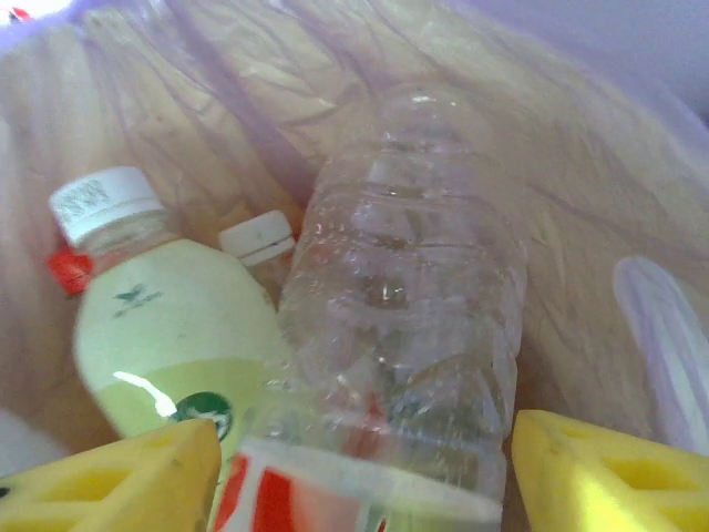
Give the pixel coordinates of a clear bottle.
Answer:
(410, 277)

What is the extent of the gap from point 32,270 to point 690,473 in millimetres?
194

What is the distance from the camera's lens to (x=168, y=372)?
120 mm

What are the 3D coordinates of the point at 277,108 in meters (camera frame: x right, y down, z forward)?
(-0.032, -0.064, 0.174)

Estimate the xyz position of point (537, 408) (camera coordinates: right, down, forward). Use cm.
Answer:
(8.0, 6.3, 19.1)

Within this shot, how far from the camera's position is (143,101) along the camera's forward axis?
15.8cm

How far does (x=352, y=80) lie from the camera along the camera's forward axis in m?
0.165

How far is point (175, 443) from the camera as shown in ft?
0.254

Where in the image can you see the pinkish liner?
(576, 188)

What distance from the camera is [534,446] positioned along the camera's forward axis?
0.082 m

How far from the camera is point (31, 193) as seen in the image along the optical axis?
147 millimetres

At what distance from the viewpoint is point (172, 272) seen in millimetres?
134

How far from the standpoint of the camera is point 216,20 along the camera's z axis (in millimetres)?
144

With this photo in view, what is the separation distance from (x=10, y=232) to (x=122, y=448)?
4.41 inches

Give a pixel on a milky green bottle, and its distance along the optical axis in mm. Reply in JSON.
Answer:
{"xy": [166, 344], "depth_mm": 123}

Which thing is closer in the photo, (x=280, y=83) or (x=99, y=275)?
(x=99, y=275)

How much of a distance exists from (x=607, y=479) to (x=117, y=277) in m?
0.133

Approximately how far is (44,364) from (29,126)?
8.7cm

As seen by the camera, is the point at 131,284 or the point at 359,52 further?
the point at 359,52
